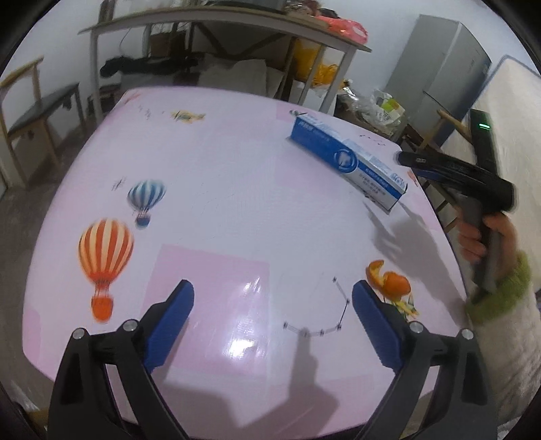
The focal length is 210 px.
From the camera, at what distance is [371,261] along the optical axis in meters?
0.213

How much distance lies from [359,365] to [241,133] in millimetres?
332

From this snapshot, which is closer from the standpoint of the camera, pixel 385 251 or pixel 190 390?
pixel 190 390

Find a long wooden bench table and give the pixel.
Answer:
[236,16]

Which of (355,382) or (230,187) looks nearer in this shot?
(355,382)

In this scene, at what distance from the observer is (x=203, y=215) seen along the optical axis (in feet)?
0.634

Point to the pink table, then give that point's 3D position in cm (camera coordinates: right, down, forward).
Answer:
(237, 210), at (-3.4, -1.7, 20.8)

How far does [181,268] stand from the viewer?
157 millimetres

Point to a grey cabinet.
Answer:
[439,71]

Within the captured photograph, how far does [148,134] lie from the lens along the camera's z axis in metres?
0.252

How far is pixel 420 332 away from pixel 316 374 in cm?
10.3

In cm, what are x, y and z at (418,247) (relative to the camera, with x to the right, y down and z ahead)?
(21.9, 3.1, 25.4)

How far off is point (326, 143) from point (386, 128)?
1.379m

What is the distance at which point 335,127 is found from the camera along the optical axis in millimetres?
421

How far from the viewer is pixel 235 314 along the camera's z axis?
14.6cm

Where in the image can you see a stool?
[37, 112]

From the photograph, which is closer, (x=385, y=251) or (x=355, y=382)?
(x=355, y=382)

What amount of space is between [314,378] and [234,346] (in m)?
0.067

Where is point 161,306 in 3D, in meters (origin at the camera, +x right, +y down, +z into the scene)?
(-0.050, 0.037, 0.082)

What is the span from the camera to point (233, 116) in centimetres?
33.2

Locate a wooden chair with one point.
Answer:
[454, 122]

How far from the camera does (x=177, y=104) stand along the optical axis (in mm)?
330

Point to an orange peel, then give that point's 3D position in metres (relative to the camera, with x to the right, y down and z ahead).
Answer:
(389, 281), at (0.121, 0.055, 0.185)
